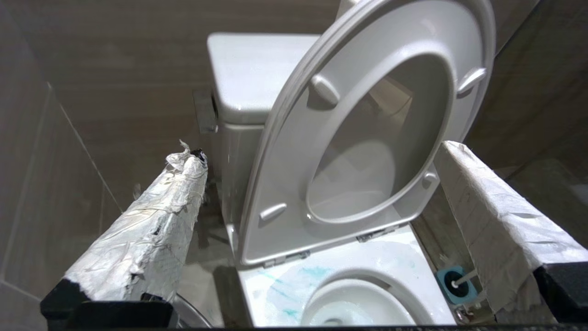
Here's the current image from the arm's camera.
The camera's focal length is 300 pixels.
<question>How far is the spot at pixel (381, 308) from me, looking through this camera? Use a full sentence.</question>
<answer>The camera sees the spot at pixel (381, 308) at a depth of 68.5 centimetres.</answer>
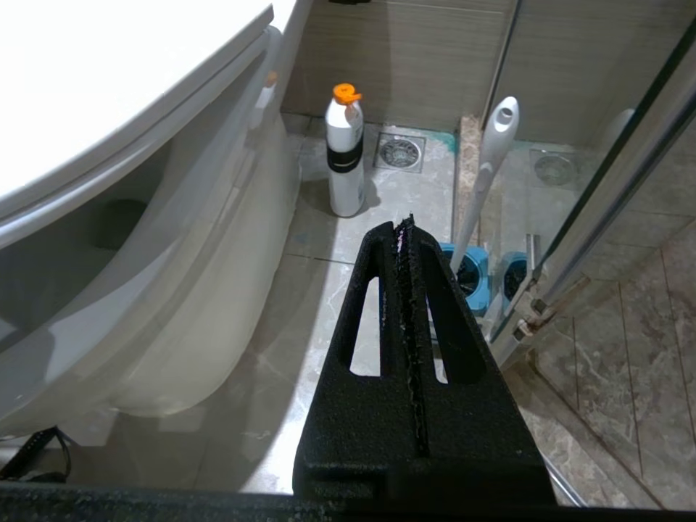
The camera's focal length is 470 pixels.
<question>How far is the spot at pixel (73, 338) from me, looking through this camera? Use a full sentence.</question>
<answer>The camera sees the spot at pixel (73, 338) at a depth of 33.7 centimetres.</answer>
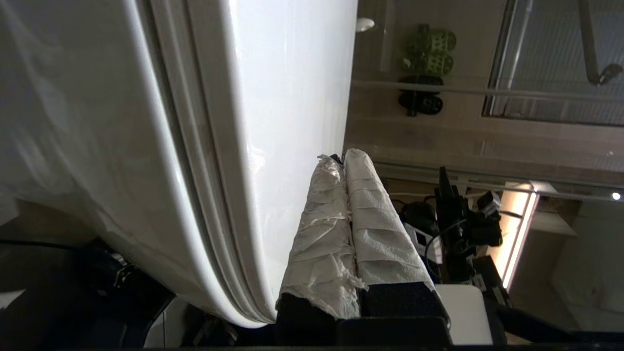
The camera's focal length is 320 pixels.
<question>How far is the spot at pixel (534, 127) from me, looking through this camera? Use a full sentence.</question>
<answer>The camera sees the spot at pixel (534, 127) at a depth of 173.7 centimetres.</answer>
